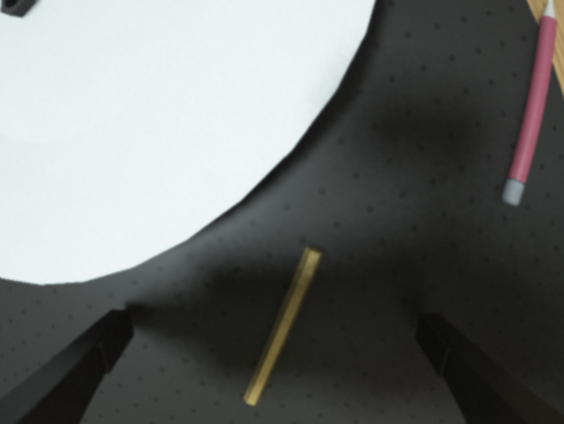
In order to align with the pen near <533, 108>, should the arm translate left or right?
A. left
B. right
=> B.
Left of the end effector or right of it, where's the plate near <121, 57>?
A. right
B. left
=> B.
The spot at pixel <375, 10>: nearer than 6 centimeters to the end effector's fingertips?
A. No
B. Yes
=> A.
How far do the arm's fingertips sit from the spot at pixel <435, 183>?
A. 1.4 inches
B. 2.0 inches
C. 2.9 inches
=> C.
